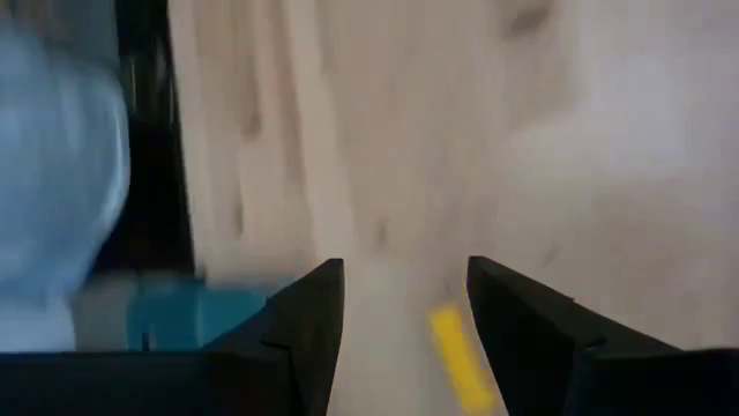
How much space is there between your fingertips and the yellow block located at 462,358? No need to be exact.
7 inches.

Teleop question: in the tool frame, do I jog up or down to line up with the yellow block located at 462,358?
Down.

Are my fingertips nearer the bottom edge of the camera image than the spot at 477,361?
No.

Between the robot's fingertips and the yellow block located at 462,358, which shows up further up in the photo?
The robot's fingertips.

